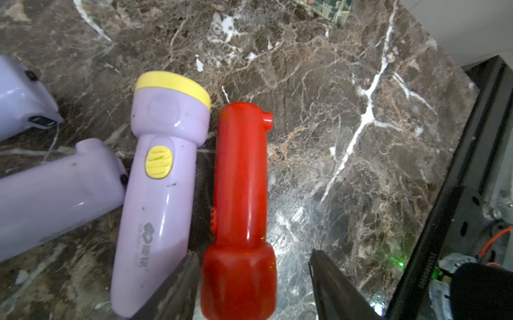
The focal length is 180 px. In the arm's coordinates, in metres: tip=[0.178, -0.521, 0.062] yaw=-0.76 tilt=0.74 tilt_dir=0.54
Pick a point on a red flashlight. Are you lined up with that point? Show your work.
Red flashlight: at (241, 180)
Spot straight below the gripper: (253, 260)
Offset right in the image ≈ -0.007 m
Offset up in the image ≈ 0.040 m
Image right, in the arm's axes = (cos(yaw), sin(yaw)) = (cos(-0.76), sin(-0.76)) = (0.725, -0.689)
Image up, in the arm's axes = (-sin(yaw), cos(yaw)) = (0.689, 0.725)
Move = offset right × image right + offset up × image up = -0.007 × (0.725, -0.689) + 0.040 × (0.689, 0.725) = (0.022, 0.034) m
Target = tip + move = (0.178, -0.521) + (0.022, 0.034) = (0.200, -0.487) m
Distance to move = √(0.022² + 0.034²) = 0.040 m
Lined up (within 0.02 m)? 0.040 ≥ 0.02, so no
